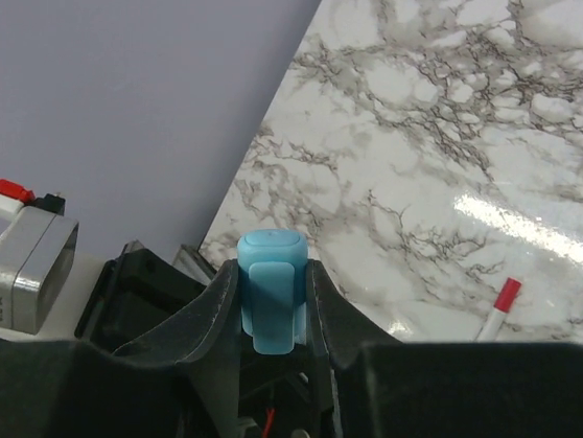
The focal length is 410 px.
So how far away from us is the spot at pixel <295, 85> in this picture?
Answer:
Relative to the camera, the spot at pixel <295, 85> sits at a depth of 24.5 in.
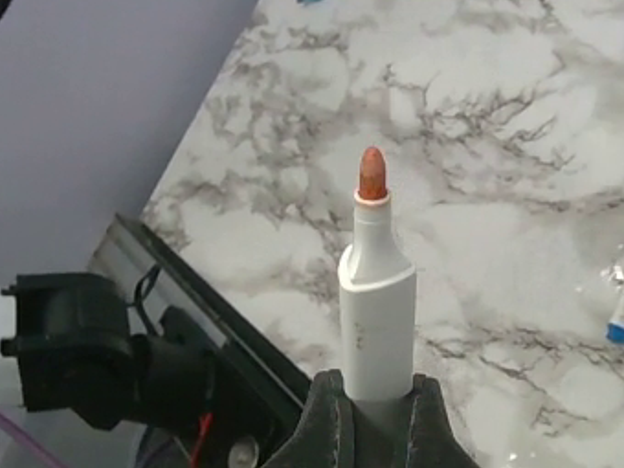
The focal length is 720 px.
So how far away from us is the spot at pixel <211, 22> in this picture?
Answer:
Relative to the camera, the spot at pixel <211, 22> sits at a depth of 30.3 in.
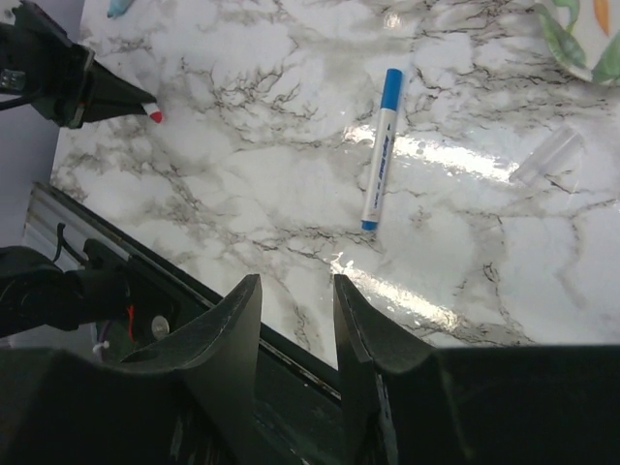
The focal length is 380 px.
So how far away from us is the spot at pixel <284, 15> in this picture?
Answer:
Relative to the camera, the spot at pixel <284, 15> sits at a depth of 13.8 in.
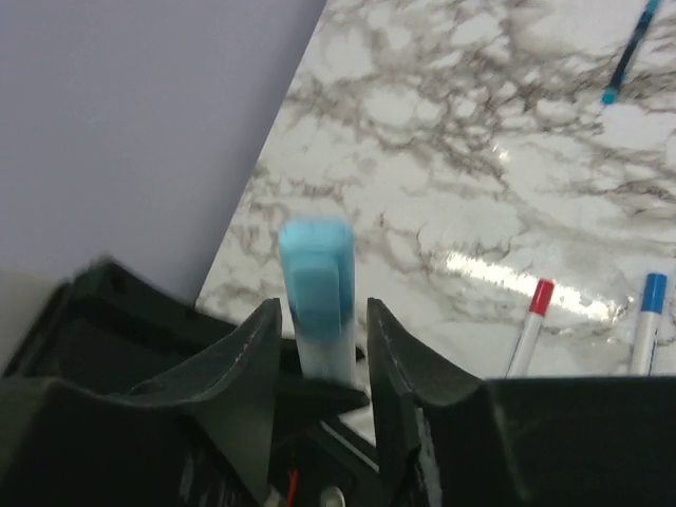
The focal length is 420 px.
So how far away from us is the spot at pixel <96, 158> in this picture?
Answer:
Relative to the camera, the spot at pixel <96, 158> sits at a depth of 19.5 in.
